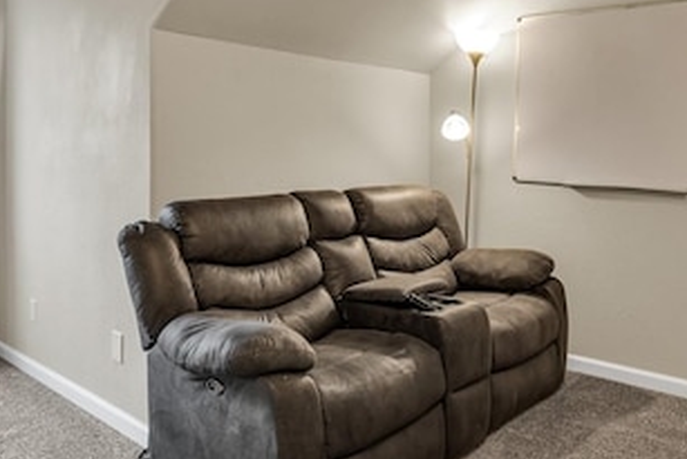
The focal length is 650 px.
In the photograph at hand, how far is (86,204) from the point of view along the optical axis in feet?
10.2

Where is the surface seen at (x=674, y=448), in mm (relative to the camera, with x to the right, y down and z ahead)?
(1313, 856, 2568)

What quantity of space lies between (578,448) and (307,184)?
5.53 feet

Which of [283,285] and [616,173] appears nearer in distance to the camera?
[283,285]

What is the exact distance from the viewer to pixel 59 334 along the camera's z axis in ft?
11.1

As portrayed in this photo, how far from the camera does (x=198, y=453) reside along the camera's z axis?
2.20m

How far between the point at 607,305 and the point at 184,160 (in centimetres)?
220

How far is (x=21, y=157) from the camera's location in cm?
365

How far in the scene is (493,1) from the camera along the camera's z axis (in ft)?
11.3

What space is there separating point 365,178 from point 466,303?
118 cm

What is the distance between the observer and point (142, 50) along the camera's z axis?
8.77 ft

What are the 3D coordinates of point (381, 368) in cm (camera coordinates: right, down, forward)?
(13, 45, 221)

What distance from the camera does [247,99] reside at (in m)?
2.96

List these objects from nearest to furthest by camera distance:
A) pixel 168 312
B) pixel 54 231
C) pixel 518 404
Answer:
pixel 168 312, pixel 518 404, pixel 54 231

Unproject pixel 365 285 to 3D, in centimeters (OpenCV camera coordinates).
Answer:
(10, 22, 270)

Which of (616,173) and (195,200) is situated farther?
(616,173)

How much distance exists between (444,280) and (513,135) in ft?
3.93

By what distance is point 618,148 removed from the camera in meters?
3.13

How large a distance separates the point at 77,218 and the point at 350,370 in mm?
1695

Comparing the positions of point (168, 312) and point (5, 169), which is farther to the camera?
point (5, 169)

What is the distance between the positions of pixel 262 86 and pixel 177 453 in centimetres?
158

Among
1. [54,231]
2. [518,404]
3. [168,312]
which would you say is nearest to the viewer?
[168,312]

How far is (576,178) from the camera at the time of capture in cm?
331
